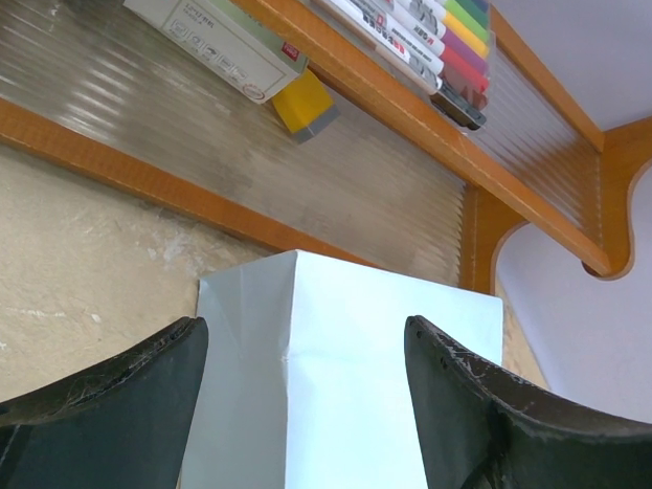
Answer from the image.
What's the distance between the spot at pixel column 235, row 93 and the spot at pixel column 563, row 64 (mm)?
~286 millimeters

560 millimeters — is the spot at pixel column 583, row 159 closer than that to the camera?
yes

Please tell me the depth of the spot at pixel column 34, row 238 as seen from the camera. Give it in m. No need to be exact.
I'd estimate 0.25 meters.

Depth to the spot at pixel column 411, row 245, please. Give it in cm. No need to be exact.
It's roughly 47 centimeters from the lens.

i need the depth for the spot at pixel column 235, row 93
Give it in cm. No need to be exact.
I'd estimate 36 centimeters.

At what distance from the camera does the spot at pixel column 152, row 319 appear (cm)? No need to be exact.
Looks like 29 centimeters.

